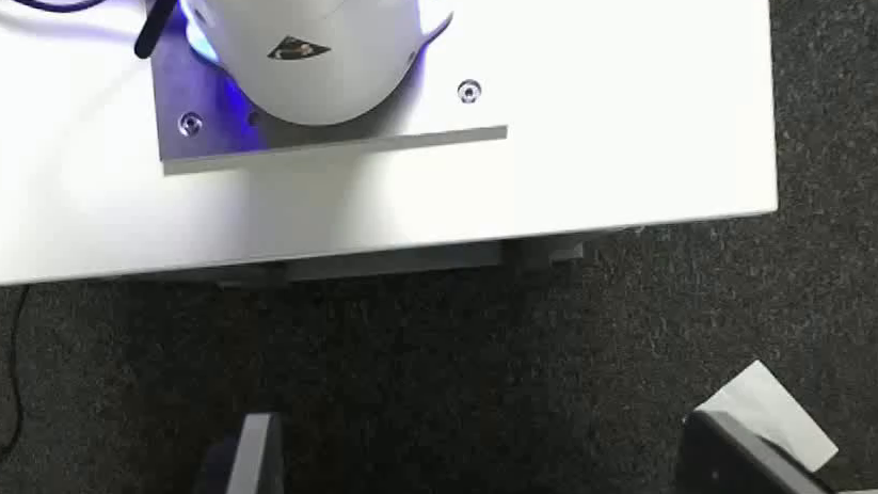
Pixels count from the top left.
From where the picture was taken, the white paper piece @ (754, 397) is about 119.4 centimetres away.
